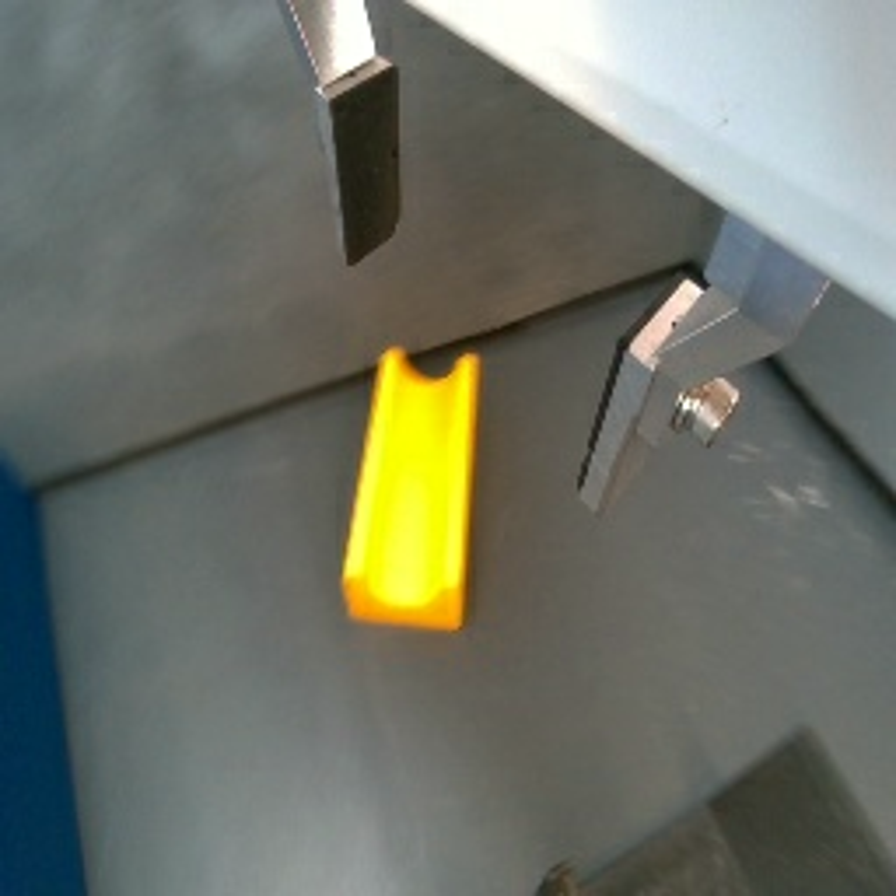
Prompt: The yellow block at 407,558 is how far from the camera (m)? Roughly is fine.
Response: about 0.24 metres

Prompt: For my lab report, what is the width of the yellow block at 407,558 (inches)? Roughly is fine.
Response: about 2 inches

